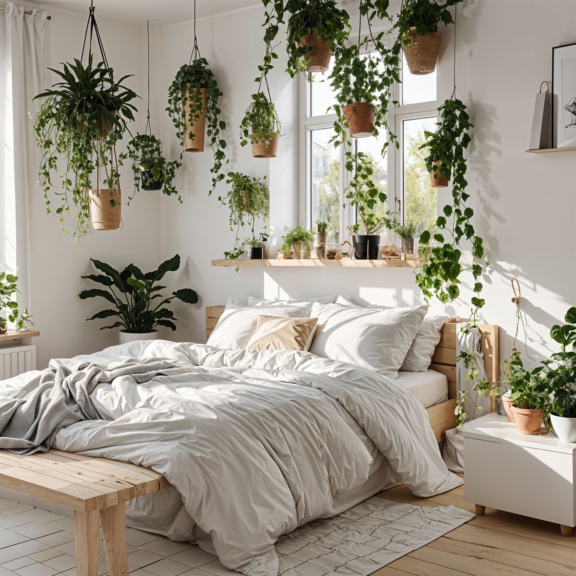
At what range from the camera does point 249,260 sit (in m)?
5.20

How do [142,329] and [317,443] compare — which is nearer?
[317,443]

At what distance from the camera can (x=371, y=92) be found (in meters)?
4.53

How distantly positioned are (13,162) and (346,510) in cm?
342

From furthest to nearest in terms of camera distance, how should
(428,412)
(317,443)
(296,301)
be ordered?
(296,301), (428,412), (317,443)

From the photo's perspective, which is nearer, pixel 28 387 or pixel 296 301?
pixel 28 387

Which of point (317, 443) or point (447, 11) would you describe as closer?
point (317, 443)

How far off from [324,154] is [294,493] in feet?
9.51

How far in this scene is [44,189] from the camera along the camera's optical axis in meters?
4.88

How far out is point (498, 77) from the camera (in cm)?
406

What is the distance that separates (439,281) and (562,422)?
125cm

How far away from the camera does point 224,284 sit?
5.61m

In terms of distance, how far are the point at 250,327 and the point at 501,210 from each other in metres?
1.78

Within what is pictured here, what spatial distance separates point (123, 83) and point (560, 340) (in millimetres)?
4085

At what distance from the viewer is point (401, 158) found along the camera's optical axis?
15.5ft

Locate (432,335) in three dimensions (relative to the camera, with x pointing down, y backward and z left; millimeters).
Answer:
(294, -4250, -887)

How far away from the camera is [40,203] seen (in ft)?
17.1

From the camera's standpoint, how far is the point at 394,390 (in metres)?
3.70

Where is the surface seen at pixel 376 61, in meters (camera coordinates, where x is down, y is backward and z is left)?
(-1.52, -4.63, -0.59)

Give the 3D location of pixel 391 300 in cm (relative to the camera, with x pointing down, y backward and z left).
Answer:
(8, -466, -70)

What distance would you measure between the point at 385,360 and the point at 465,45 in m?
1.97

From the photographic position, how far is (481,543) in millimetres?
3086

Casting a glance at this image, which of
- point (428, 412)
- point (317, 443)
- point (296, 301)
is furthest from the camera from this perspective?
point (296, 301)
